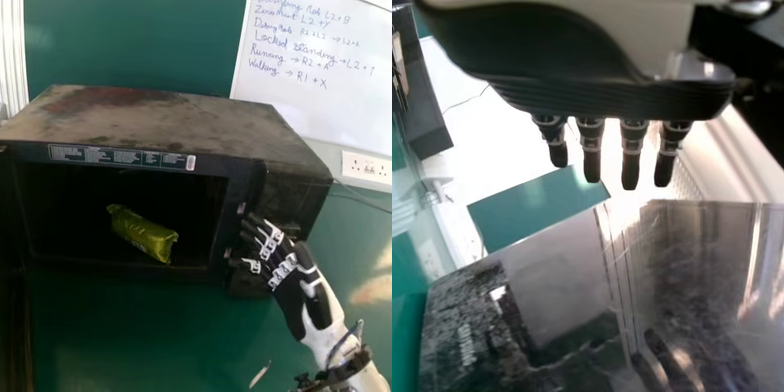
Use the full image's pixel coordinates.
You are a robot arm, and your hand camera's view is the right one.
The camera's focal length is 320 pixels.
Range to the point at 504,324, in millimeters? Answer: Looks like 181 millimeters.
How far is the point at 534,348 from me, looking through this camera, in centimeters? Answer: Somewhere near 14.3 centimeters.
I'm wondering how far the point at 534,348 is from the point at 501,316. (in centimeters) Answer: Looks like 6.1 centimeters.
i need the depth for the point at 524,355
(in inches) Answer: 5.5 inches from the camera.
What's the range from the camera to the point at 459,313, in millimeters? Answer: It's roughly 226 millimeters from the lens.
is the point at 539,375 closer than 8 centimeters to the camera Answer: no
